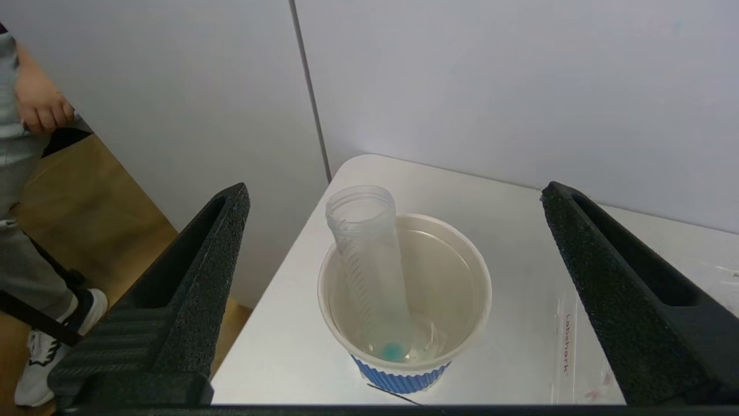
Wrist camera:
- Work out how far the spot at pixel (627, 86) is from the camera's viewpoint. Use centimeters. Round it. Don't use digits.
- twenty-three centimetres
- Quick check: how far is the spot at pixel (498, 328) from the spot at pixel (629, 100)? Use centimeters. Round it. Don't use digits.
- seventeen centimetres
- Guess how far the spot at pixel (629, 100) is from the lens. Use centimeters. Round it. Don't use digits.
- twenty-four centimetres
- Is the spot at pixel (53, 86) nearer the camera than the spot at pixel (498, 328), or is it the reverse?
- the spot at pixel (498, 328)
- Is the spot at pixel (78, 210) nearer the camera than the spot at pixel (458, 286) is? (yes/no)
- no
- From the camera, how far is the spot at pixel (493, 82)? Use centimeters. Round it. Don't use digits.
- twenty-six centimetres
